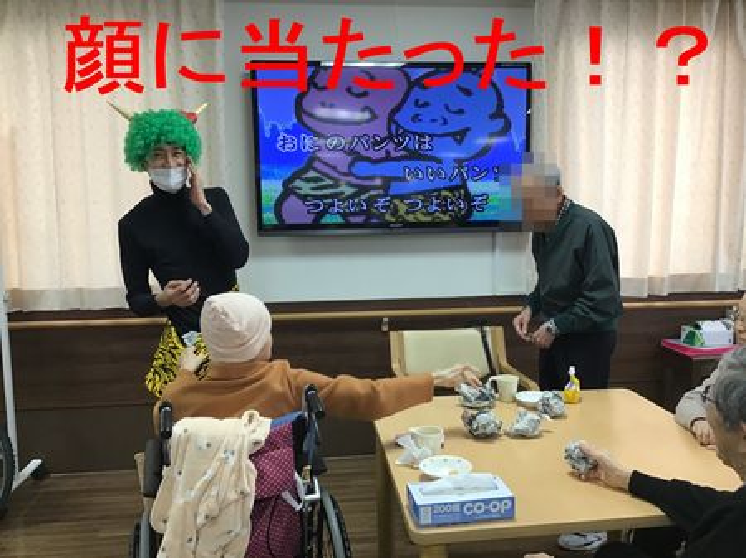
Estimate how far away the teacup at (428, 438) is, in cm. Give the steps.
Edges: (409, 434), (444, 434)
True size ≈ 10.5 cm
Apparent size = 444 - 409 = 35 px
Focal length ≈ 670 px
Distance from the camera = focal length × true size / apparent size = 670 × 10.5 / 35 = 201.0 cm
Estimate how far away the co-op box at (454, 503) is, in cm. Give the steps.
Edges: (408, 505), (513, 494)
True size ≈ 26.1 cm
Apparent size = √((513 - 408)² + (505 - 494)²) = 106 px
Distance from the camera = focal length × true size / apparent size = 670 × 26.1 / 106 = 165.0 cm
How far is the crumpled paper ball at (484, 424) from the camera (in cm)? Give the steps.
Edges: (463, 423), (502, 423)
True size ≈ 12.5 cm
Apparent size = 502 - 463 = 39 px
Distance from the camera = focal length × true size / apparent size = 670 × 12.5 / 39 = 214.7 cm
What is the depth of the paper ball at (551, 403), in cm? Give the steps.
Edges: (537, 404), (565, 404)
True size ≈ 9.6 cm
Apparent size = 565 - 537 = 28 px
Distance from the camera = focal length × true size / apparent size = 670 × 9.6 / 28 = 229.7 cm
